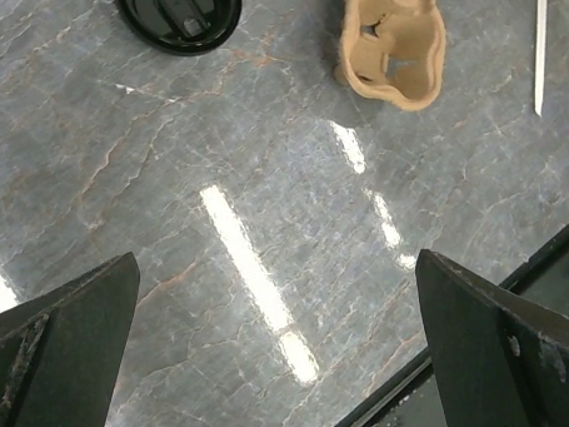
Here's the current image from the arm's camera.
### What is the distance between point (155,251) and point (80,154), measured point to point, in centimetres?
8.4

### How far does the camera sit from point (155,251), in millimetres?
354

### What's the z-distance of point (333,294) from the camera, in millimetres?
418

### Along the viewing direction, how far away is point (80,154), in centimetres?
33.2

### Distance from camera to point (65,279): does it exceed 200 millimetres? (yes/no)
yes

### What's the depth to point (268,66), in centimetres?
39.4

